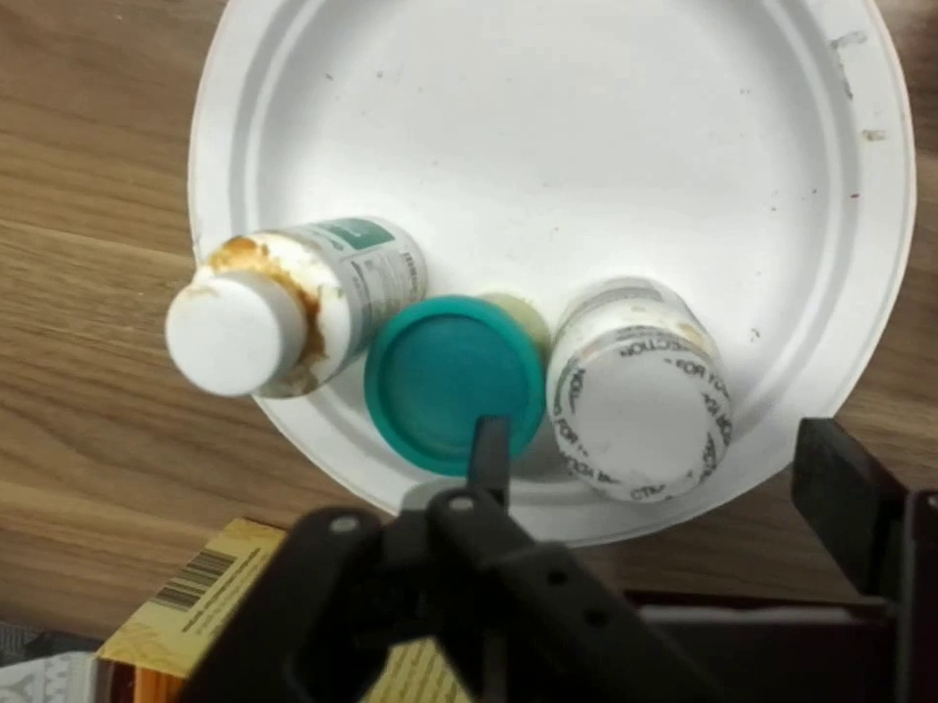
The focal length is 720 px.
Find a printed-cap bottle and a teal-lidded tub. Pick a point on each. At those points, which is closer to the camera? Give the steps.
Printed-cap bottle: at (638, 399), depth ~ 15.9 cm
Teal-lidded tub: at (448, 377), depth ~ 20.2 cm
Compare the depths: 15.9 < 20.2
Answer: printed-cap bottle
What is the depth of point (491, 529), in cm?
11.2
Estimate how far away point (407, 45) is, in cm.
22.6
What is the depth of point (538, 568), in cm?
9.6
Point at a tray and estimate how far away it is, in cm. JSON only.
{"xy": [540, 127], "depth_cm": 22.8}
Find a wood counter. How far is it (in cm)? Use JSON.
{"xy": [51, 411], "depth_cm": 27.8}
